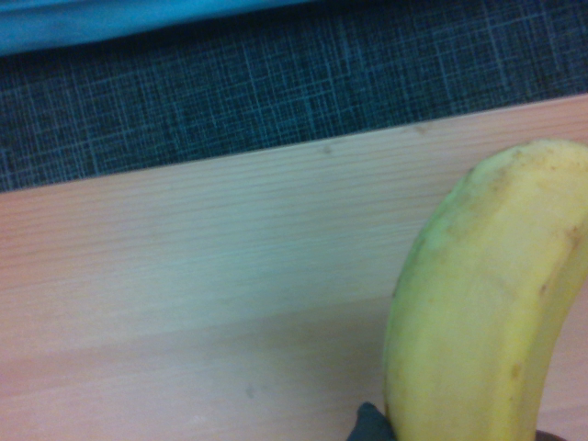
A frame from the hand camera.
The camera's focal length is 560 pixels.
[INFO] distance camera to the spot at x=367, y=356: 8.7 inches.
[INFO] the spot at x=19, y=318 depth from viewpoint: 8.9 inches.
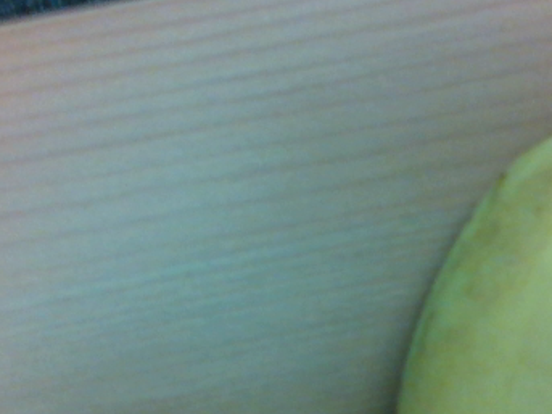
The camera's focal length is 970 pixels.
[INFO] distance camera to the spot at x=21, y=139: 5.6 inches.
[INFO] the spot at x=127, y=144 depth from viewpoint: 5.6 inches.
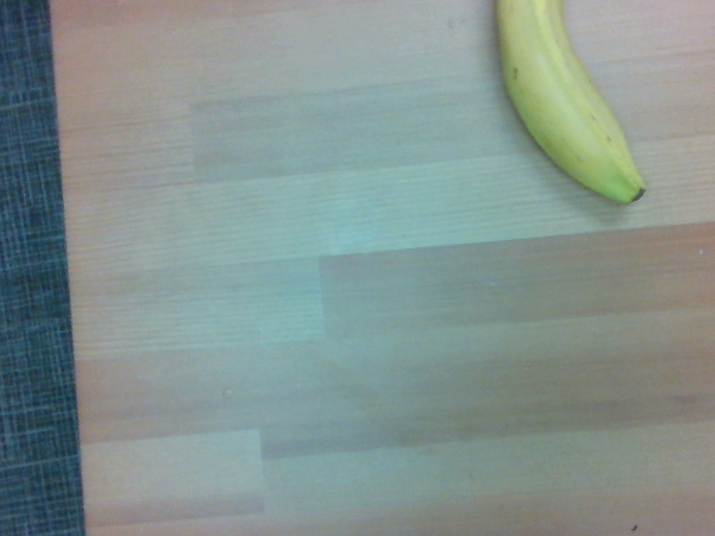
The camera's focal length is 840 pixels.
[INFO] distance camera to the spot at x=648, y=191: 17.2 inches.
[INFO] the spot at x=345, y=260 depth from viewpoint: 17.6 inches.
